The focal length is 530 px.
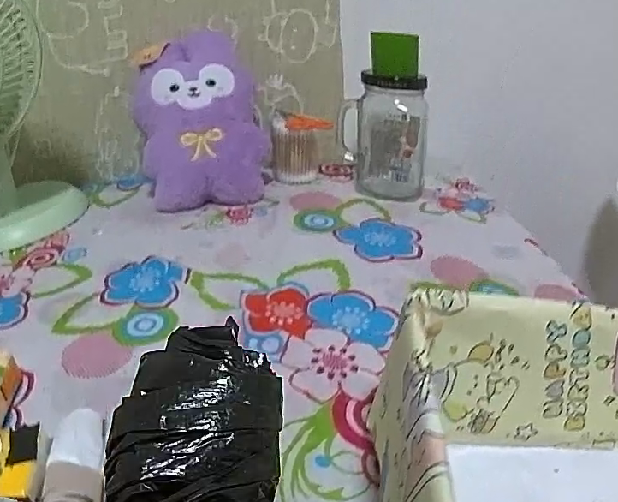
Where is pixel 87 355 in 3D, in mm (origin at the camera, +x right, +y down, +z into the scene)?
(-151, 68, 335)

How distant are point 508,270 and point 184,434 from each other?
0.41 metres

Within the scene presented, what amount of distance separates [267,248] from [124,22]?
35.7cm

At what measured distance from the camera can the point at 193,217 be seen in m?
0.54

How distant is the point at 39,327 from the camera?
1.197 feet

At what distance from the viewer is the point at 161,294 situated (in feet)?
1.33

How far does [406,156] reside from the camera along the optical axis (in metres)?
0.56

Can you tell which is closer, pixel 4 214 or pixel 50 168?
pixel 4 214

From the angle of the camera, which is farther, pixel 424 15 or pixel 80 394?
pixel 424 15

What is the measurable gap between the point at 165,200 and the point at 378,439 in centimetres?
39.0

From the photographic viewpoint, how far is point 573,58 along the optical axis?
681 mm

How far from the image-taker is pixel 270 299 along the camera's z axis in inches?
15.71

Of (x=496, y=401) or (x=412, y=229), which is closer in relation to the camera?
(x=496, y=401)

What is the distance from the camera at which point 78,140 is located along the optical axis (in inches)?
25.21

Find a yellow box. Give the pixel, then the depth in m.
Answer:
(587, 360), 0.232 m

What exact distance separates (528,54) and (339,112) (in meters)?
0.29

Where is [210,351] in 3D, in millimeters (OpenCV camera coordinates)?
(-23, 23, 120)

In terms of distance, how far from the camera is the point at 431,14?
0.64 m
